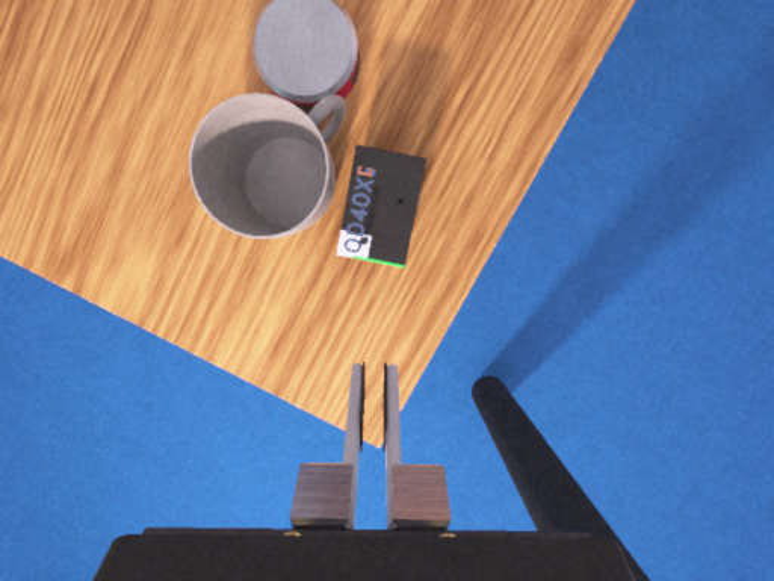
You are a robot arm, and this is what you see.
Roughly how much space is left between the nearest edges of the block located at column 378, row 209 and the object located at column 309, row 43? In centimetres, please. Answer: 4.8 cm
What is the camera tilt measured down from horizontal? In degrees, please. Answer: 82 deg
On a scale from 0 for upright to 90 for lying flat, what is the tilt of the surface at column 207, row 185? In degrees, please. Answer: 2 deg
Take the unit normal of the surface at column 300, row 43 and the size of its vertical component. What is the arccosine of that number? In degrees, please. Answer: 0 deg
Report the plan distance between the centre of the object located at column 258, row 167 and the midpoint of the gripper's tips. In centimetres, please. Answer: 13.0 cm
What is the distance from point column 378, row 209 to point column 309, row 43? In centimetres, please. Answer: 14.2 cm
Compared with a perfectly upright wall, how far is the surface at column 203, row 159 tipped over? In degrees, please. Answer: 2 deg
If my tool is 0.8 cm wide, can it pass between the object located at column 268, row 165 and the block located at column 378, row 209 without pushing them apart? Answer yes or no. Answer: yes
